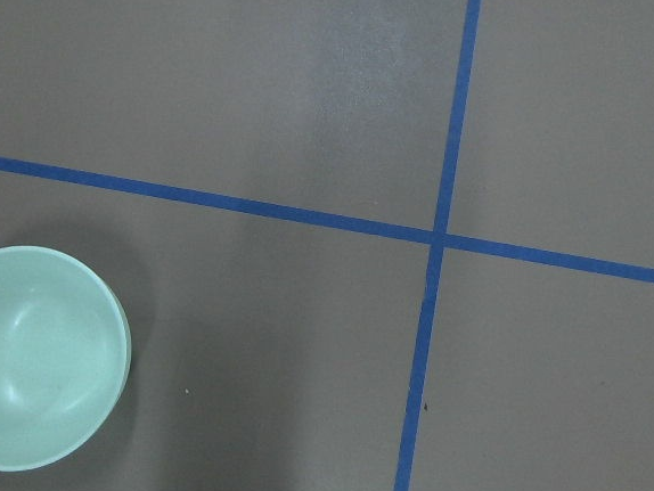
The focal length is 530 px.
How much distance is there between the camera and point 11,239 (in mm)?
381

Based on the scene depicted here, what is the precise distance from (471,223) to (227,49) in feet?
0.748

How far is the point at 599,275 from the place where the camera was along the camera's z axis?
38.6cm

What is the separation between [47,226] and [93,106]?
3.81 inches

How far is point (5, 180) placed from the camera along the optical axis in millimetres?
387

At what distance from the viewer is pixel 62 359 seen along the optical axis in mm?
363

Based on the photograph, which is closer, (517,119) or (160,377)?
(160,377)

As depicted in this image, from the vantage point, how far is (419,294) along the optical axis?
1.253ft

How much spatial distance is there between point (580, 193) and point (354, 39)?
20.6 cm

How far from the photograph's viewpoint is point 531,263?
0.386 m

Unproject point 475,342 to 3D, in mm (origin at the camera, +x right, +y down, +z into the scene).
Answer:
(106, 69, 379)

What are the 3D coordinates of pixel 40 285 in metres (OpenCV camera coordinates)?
(-0.196, 0.027, 0.355)

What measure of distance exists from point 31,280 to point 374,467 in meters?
0.266

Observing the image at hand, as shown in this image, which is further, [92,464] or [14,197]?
[14,197]

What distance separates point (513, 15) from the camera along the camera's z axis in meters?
0.411

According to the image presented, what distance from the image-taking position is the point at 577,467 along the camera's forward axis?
36.9 cm

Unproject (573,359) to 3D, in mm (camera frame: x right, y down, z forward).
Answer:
(175, 81, 378)

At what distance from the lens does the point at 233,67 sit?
15.79 inches

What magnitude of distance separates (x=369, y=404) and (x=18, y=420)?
9.35 inches

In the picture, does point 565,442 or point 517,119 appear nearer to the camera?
point 565,442

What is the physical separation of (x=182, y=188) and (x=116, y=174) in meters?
0.051
